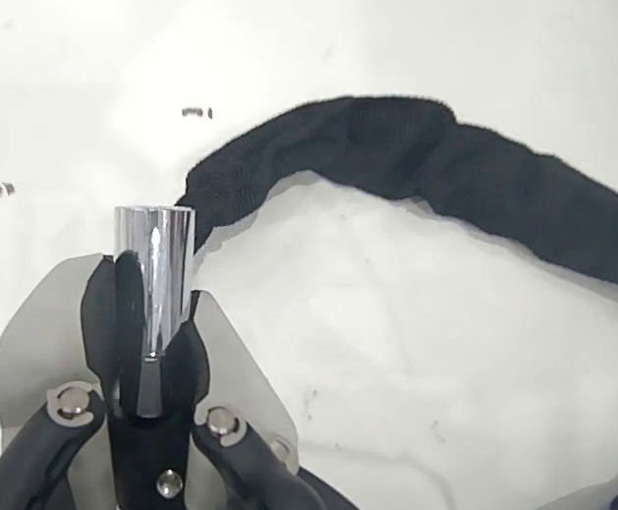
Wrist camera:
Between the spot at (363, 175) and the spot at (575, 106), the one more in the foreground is the spot at (363, 175).
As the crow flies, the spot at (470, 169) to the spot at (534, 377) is 7.1 cm.
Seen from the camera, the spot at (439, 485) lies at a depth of 15.9 cm.
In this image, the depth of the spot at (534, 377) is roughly 17.6 cm.
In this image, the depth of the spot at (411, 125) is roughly 17.1 cm.
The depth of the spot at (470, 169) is 17.5 cm.
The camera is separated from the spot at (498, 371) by 17.4 cm.
